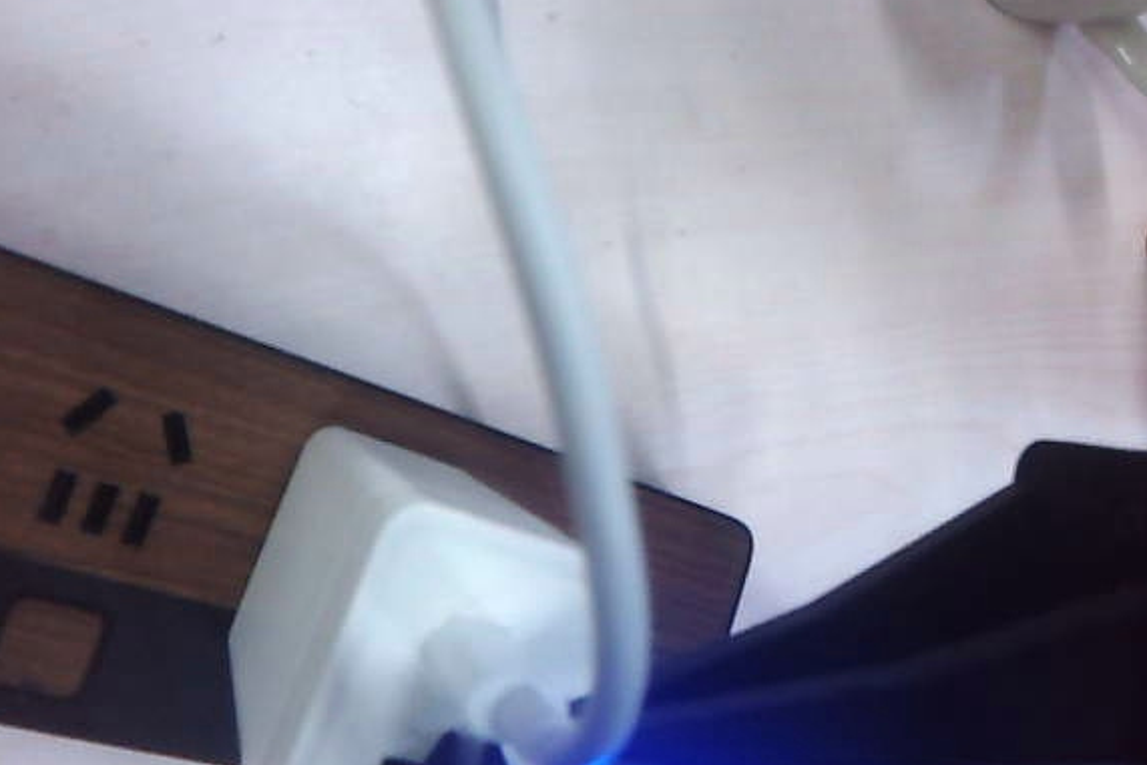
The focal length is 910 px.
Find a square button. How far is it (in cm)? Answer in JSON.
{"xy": [43, 643], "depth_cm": 13.8}
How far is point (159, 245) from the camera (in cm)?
16.9
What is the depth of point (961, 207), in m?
0.241
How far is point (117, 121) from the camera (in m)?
0.165
